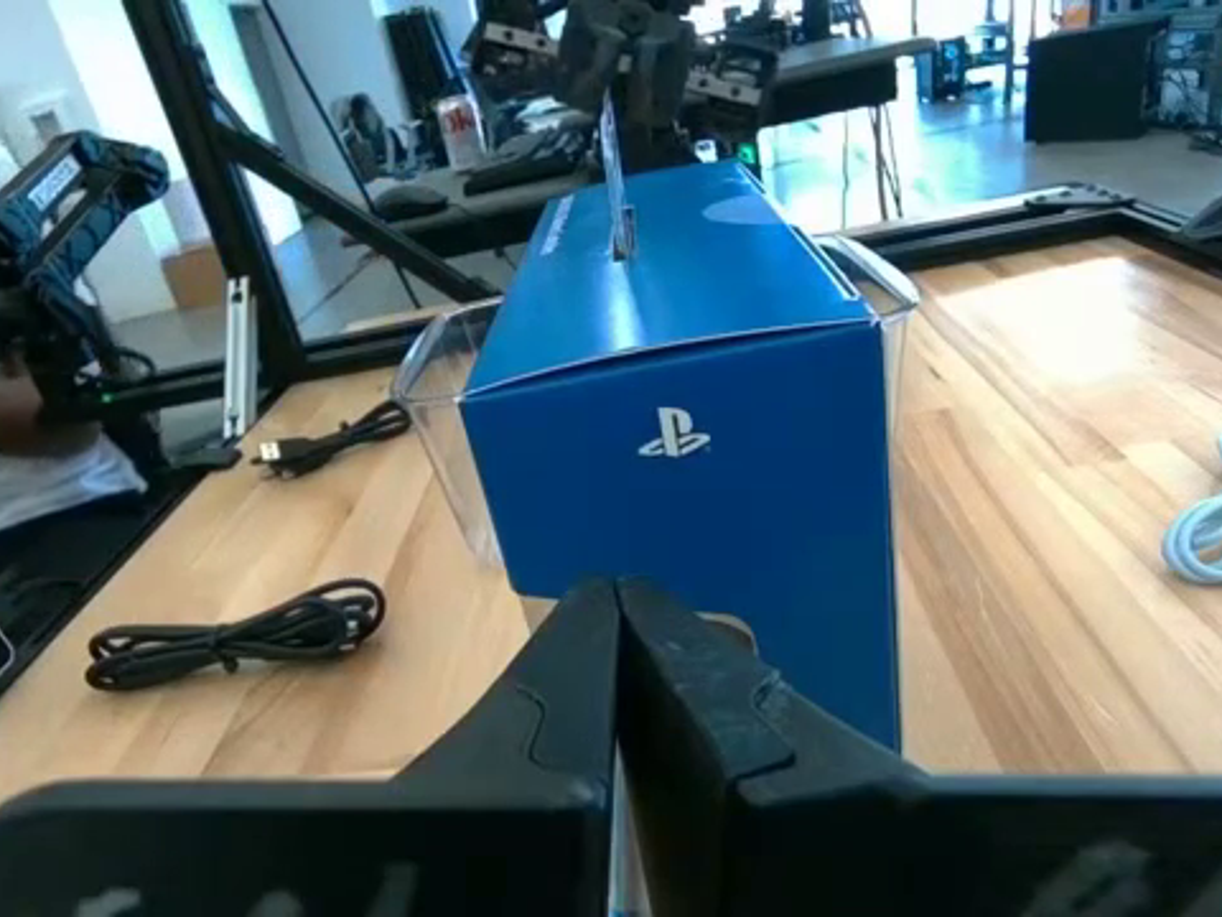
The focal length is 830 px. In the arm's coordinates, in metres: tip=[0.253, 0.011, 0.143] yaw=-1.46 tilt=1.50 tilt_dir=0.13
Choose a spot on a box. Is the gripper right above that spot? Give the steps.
Box: pixel (675, 406)
Going straight down, the gripper lands: below the image
Error right in the image ≈ 0.013 m
Error up in the image ≈ 0.025 m
Image right, in the arm's axes = (cos(yaw), sin(yaw)) = (cos(-1.46), sin(-1.46)) = (0.111, -0.994)
Image up, in the arm's axes = (-sin(yaw), cos(yaw)) = (0.994, 0.111)
Move = error right × image right + error up × image up = 0.013 × (0.111, -0.994) + 0.025 × (0.994, 0.111) = (0.026, -0.010) m
Target = tip + move = (0.253, 0.011) + (0.026, -0.010) = (0.279, 0.001) m
Length of the move = √(0.026² + (-0.010)²) = 0.028 m
Lined up (within 0.02 m)? 0.028 ≥ 0.02, so no
